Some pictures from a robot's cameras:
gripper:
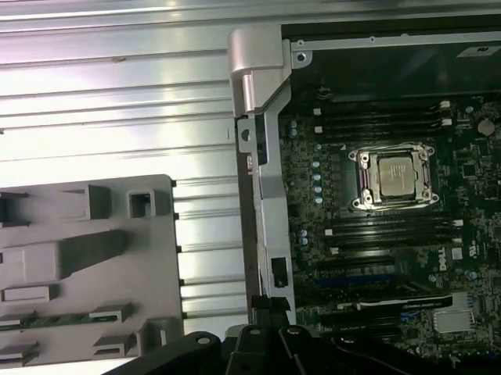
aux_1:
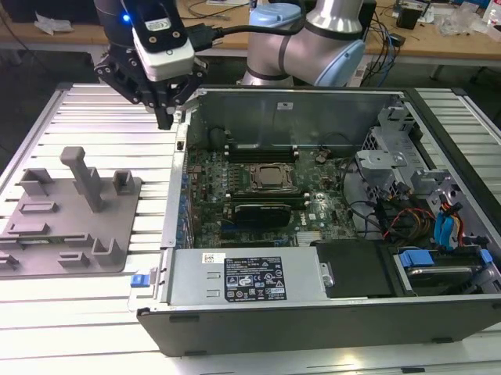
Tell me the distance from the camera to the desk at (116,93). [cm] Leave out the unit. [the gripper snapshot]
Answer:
37.8
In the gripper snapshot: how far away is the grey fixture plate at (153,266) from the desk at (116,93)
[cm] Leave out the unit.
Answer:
21.5
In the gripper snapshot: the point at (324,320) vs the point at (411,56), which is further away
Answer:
point at (324,320)
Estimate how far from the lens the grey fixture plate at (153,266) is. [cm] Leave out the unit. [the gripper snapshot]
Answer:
36.4
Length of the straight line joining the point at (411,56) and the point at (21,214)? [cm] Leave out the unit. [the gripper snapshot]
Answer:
43.5
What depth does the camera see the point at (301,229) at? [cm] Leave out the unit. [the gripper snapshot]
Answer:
35.5
